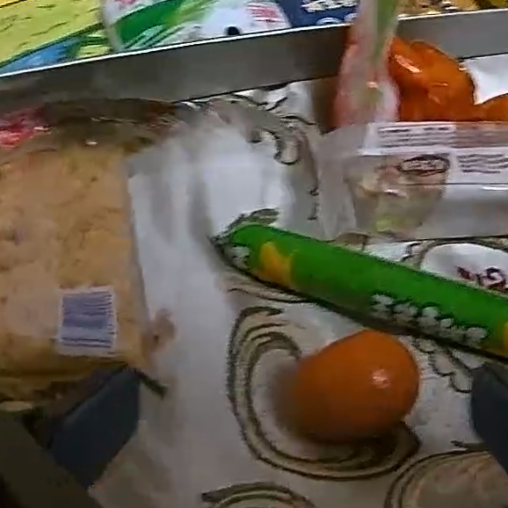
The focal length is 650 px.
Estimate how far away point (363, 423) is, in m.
0.164
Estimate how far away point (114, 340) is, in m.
0.161
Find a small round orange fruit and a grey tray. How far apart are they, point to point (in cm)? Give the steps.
Small round orange fruit: at (357, 388), depth ≈ 16.5 cm
Grey tray: at (196, 70), depth ≈ 25.8 cm
Offset across the image ≈ 11.9 cm
Depth offset = 25.8 - 16.5 = 9.3 cm
Straight-line distance = √(offset across the image² + depth offset²) = √(11.9² + 9.3²) = 15.1 cm
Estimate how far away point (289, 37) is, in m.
0.264
